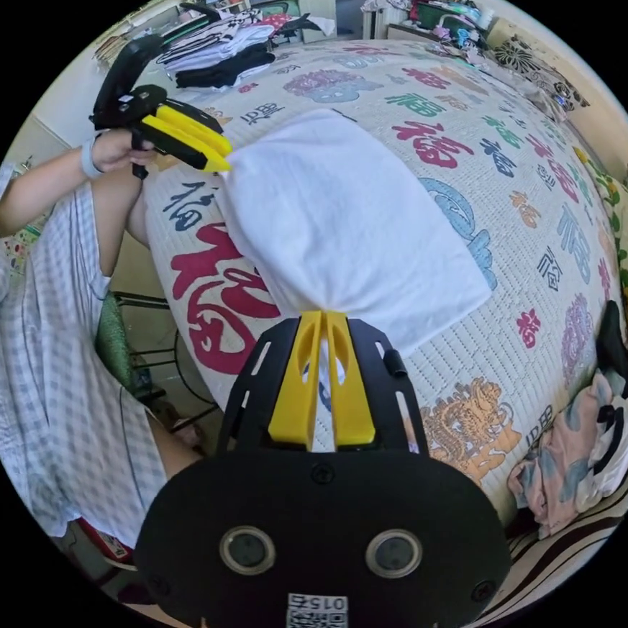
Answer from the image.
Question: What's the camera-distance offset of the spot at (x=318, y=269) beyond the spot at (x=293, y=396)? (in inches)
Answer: 5

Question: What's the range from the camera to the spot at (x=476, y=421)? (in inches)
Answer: 6

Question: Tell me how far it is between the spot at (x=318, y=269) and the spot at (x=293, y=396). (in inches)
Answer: 6

